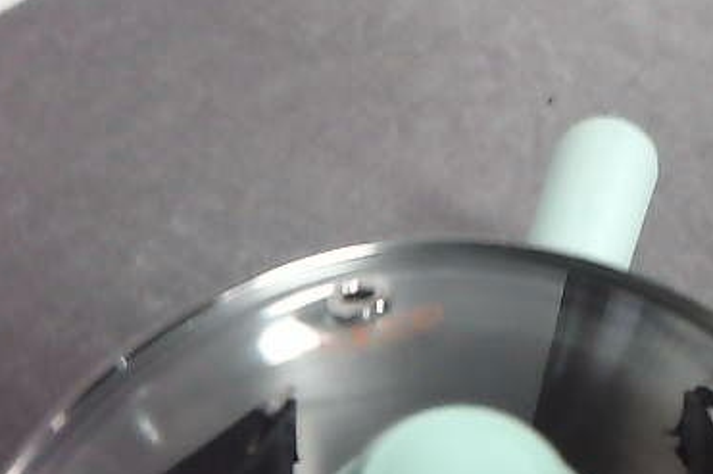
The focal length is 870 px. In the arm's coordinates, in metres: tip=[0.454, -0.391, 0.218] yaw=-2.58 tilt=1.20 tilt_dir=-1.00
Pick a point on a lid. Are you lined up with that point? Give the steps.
Lid: at (373, 334)
Spot straight below the gripper: (495, 419)
Error right in the picture ≈ -0.027 m
Error up in the picture ≈ 0.053 m
Picture right, in the arm's axes = (cos(yaw), sin(yaw)) = (cos(-2.58), sin(-2.58)) = (-0.846, -0.533)
Picture up, in the arm's axes = (-sin(yaw), cos(yaw)) = (0.533, -0.846)
Move = error right × picture right + error up × picture up = -0.027 × (-0.846, -0.533) + 0.053 × (0.533, -0.846) = (0.051, -0.030) m
Target = tip + move = (0.454, -0.391) + (0.051, -0.030) = (0.505, -0.421) m
Distance to move = √(0.051² + (-0.030)²) = 0.059 m
Lined up (within 0.02 m)? 0.059 ≥ 0.02, so no
